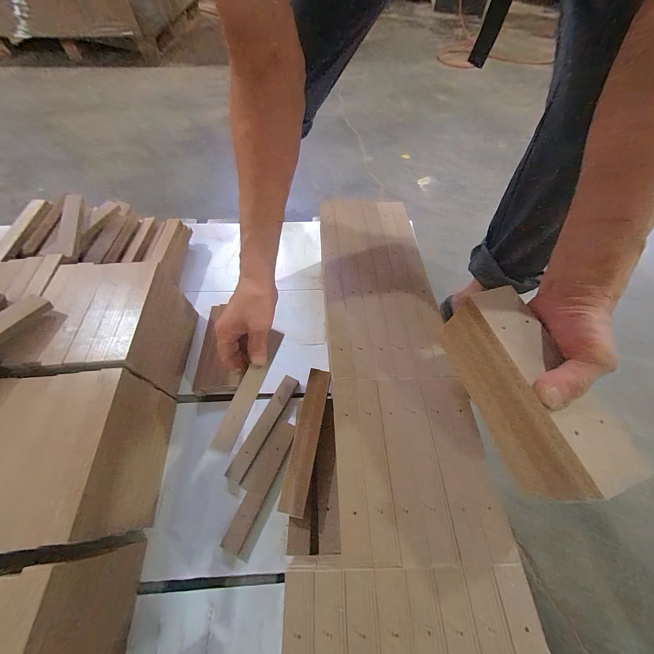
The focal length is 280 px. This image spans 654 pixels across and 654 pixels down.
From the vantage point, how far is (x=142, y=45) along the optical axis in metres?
1.880

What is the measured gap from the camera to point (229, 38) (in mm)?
278

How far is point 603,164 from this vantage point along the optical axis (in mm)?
252

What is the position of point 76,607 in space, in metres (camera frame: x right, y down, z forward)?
(-0.245, 0.275, 0.271)

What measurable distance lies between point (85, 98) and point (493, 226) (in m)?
2.009

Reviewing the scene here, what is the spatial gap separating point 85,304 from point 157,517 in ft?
1.074

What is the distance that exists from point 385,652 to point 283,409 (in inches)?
11.64

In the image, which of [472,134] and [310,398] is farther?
[472,134]

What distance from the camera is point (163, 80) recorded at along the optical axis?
65.43 inches

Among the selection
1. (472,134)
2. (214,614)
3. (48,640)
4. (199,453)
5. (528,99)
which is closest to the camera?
(48,640)

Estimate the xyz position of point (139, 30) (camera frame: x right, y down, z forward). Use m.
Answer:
(-1.238, -1.951, 1.825)

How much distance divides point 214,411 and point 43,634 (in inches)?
10.40

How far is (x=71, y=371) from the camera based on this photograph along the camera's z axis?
13.89 inches

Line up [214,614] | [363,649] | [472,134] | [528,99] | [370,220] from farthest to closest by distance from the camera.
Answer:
1. [528,99]
2. [472,134]
3. [370,220]
4. [214,614]
5. [363,649]

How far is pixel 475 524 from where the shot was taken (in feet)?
0.866

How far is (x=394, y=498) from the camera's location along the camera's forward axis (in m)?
0.277

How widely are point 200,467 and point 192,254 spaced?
480 millimetres

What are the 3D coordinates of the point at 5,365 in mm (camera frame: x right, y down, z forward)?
(-405, 48, 349)

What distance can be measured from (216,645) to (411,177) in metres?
1.338

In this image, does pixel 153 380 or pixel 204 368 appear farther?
pixel 204 368

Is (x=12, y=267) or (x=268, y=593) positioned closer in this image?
(x=268, y=593)

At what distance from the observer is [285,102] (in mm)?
318

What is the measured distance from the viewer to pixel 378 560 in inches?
9.85
